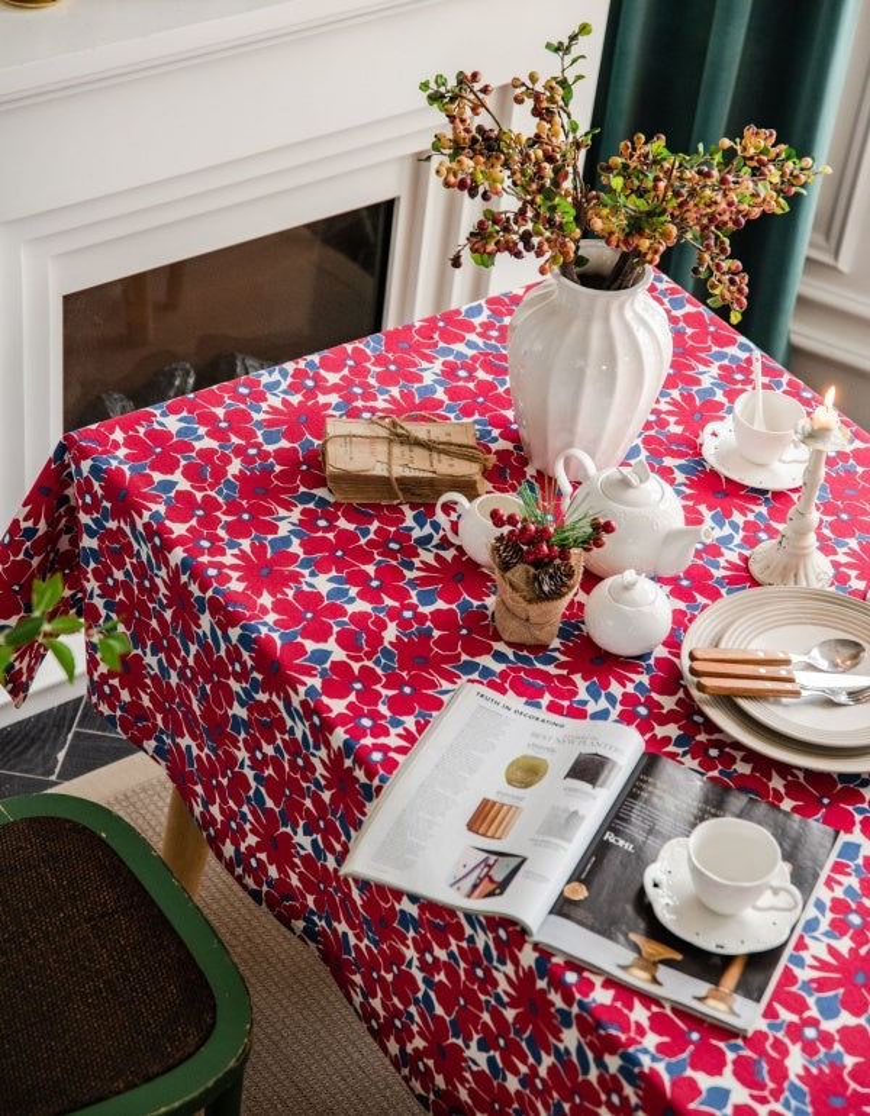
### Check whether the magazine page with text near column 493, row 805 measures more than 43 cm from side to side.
nope

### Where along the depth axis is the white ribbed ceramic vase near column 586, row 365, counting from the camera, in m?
2.453

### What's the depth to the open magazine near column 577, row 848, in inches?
83.9

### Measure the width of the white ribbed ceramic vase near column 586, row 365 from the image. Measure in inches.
6.9

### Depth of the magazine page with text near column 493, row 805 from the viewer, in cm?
218.2

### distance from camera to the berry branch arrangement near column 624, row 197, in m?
2.333

